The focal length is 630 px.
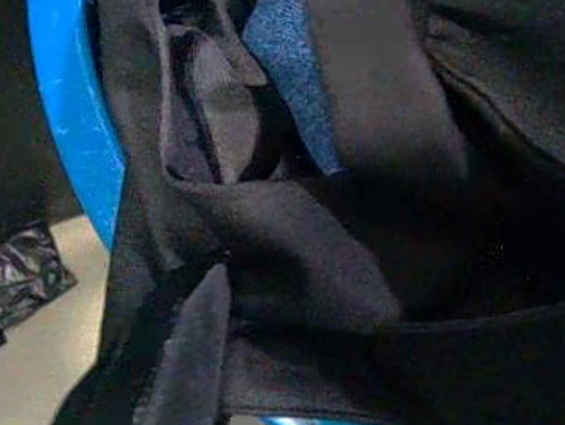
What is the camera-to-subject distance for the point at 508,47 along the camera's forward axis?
102 mm

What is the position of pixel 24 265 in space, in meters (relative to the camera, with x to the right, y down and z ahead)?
(-0.257, 0.052, 0.668)

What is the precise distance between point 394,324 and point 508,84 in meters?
0.046

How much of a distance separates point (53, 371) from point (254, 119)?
62.5 centimetres

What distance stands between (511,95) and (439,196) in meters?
0.022

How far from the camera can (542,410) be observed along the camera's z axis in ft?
0.322

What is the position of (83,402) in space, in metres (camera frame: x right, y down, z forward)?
(-0.023, 0.022, 0.078)

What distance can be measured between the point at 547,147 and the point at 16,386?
0.683 metres

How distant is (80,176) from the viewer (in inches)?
5.07

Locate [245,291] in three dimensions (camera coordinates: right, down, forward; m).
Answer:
(-0.006, 0.014, 0.113)

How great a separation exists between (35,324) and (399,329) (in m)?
0.644

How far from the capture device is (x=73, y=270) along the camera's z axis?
0.688 m

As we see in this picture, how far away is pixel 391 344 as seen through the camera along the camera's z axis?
0.105 m

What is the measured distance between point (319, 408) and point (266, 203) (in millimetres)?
37

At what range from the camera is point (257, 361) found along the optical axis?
11.4 cm

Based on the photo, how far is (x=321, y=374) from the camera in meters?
0.112

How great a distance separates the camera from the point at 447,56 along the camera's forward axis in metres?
0.107

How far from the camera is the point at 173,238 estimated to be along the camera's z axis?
0.365 ft
